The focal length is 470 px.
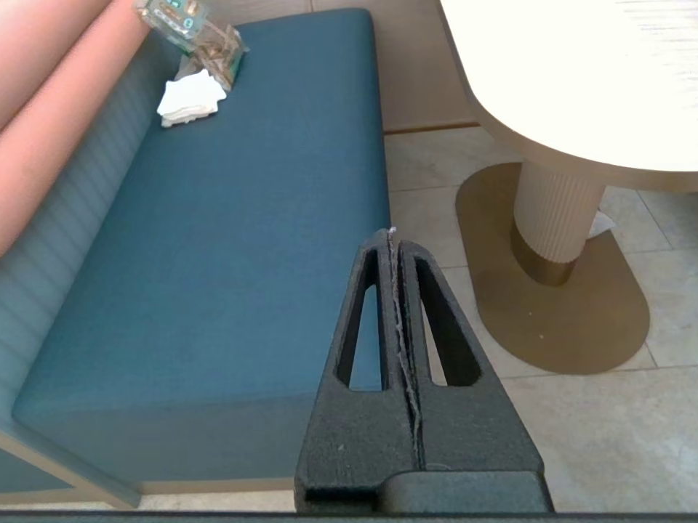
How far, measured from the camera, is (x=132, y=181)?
36.10 inches

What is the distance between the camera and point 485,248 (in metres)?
1.288

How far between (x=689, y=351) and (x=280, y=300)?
93.2 centimetres

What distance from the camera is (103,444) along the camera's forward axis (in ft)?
2.269

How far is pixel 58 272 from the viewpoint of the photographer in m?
0.732

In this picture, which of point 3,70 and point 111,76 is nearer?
point 3,70

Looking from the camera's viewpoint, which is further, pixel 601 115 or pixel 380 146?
pixel 380 146

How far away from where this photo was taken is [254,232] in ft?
2.536

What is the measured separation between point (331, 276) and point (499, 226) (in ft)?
2.604

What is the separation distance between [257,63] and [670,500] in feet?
4.212

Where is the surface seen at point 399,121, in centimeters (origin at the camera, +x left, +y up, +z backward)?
(-17.6, 49.1, -165.8)

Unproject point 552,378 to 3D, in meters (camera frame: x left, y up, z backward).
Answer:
(-0.445, -0.257, -1.029)

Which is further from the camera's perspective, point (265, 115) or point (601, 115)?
point (265, 115)

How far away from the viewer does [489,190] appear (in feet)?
4.692

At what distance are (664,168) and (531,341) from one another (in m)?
0.812

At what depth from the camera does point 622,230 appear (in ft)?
4.187

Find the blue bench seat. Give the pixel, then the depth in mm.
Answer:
[229,253], 747 mm

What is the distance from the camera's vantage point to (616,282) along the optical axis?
3.817 ft
